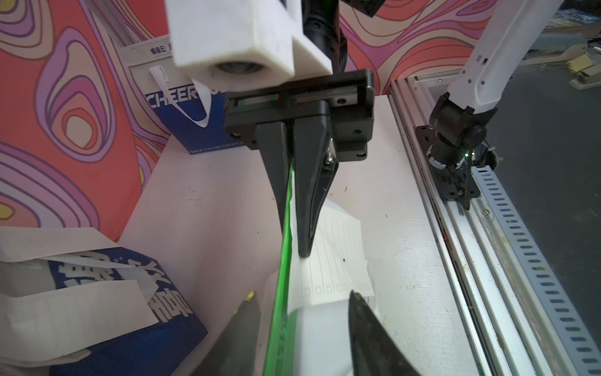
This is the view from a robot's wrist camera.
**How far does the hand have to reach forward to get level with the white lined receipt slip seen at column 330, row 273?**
The gripper's remaining advance to be level with the white lined receipt slip seen at column 330, row 273 is 4.3 centimetres.

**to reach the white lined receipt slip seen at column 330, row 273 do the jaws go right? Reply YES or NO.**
YES

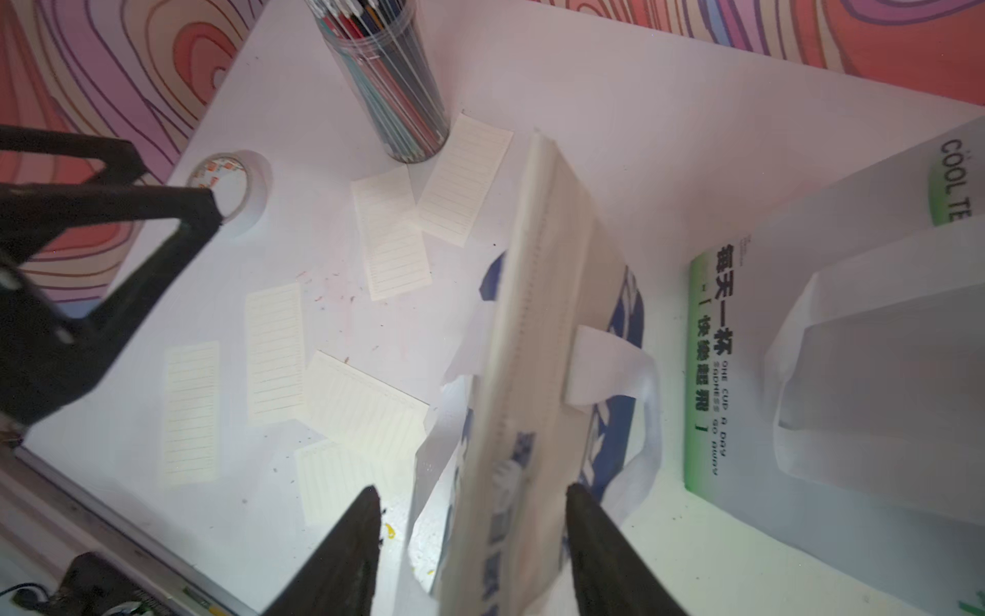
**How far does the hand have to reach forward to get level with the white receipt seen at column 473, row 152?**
The gripper's remaining advance to be level with the white receipt seen at column 473, row 152 is 37.5 centimetres.

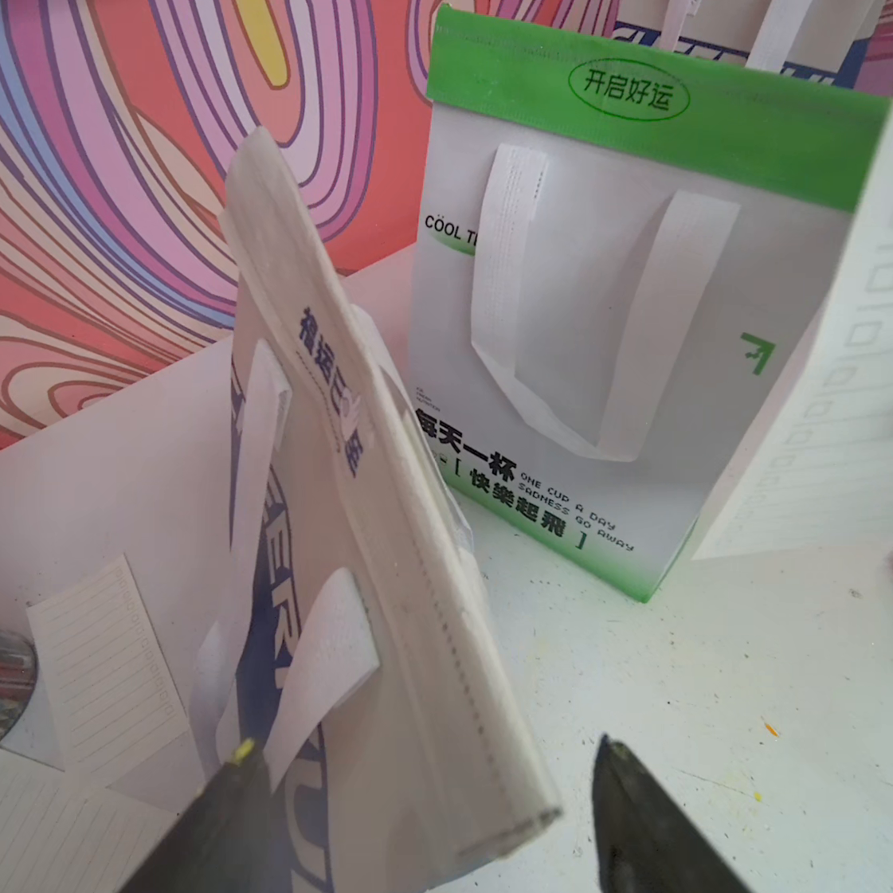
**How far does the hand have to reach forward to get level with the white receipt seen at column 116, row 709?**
The gripper's remaining advance to be level with the white receipt seen at column 116, row 709 is 17.7 centimetres.

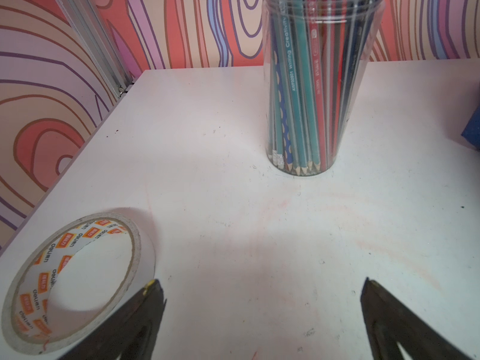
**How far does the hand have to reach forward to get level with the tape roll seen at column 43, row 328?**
The gripper's remaining advance to be level with the tape roll seen at column 43, row 328 is 1.9 centimetres.

